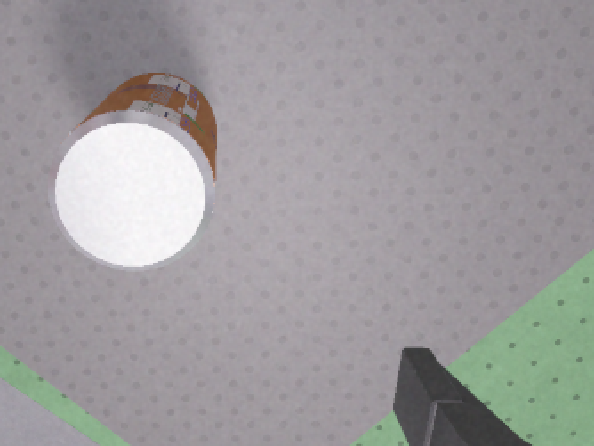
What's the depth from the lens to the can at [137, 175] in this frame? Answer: 24.3cm
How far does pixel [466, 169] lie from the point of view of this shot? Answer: 38.7cm
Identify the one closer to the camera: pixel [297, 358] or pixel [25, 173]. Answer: pixel [25, 173]
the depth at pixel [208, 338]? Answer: 40.7cm
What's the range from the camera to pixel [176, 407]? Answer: 42.2cm
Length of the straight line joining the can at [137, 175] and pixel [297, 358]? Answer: 21.2cm
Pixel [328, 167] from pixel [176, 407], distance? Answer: 18.4cm
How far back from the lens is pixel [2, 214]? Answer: 36.5cm
